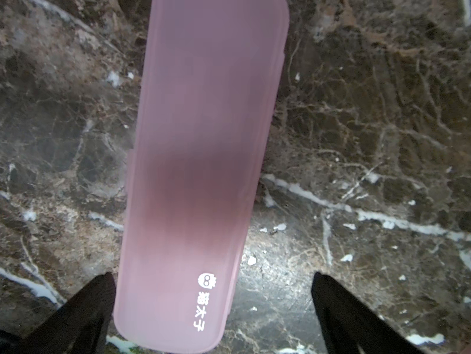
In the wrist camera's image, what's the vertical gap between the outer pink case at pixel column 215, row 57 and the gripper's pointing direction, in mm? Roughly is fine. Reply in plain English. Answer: I'd say 91 mm up.
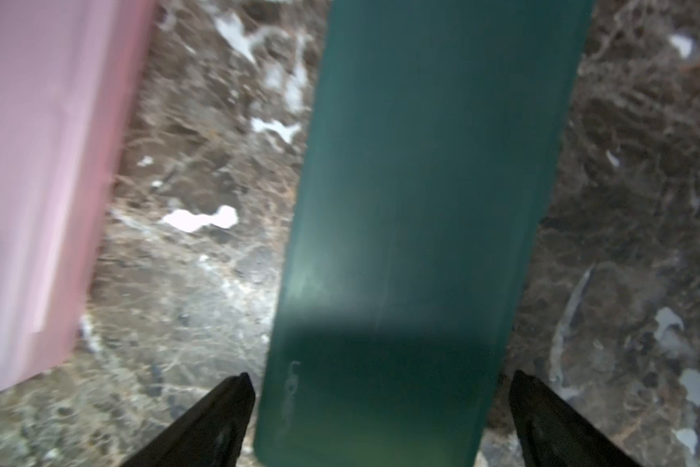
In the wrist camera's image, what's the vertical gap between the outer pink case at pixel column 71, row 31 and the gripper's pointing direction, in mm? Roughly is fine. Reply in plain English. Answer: I'd say 103 mm up.
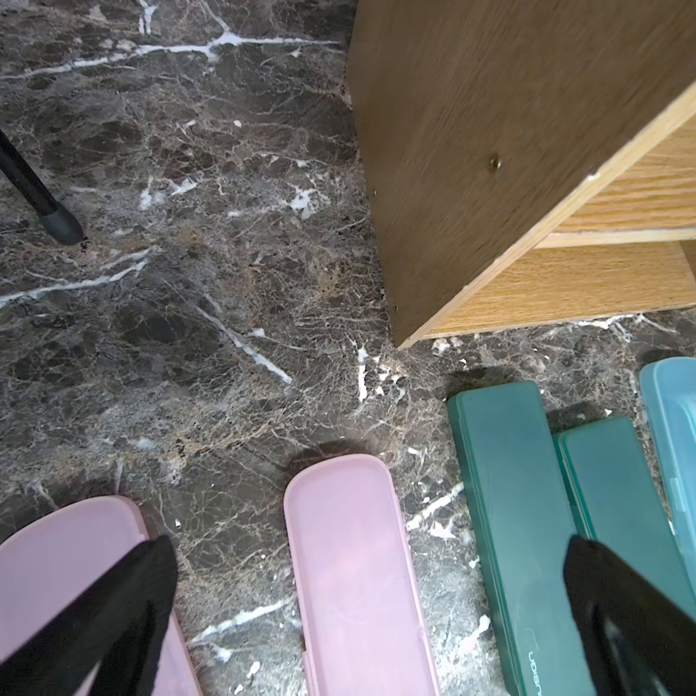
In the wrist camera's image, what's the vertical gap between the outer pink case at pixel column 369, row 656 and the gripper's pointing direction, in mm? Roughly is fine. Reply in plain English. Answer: I'd say 179 mm down.
